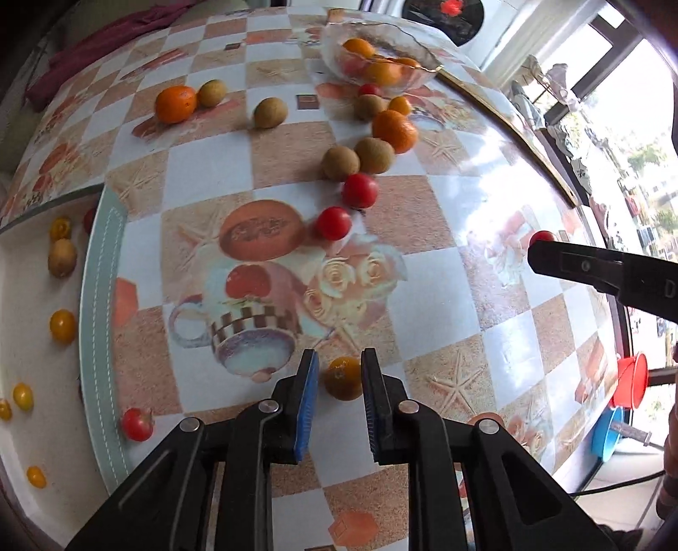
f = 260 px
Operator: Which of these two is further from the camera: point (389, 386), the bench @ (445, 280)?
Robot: bench @ (445, 280)
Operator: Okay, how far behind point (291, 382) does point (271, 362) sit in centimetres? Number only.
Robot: 3.6
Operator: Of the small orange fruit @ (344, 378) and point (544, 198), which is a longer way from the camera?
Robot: point (544, 198)
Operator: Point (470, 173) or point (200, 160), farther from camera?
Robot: point (470, 173)
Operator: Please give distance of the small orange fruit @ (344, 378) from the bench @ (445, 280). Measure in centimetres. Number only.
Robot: 9.5
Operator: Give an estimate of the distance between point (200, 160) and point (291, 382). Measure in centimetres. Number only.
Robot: 16.3
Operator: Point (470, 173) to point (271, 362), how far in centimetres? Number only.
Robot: 22.2
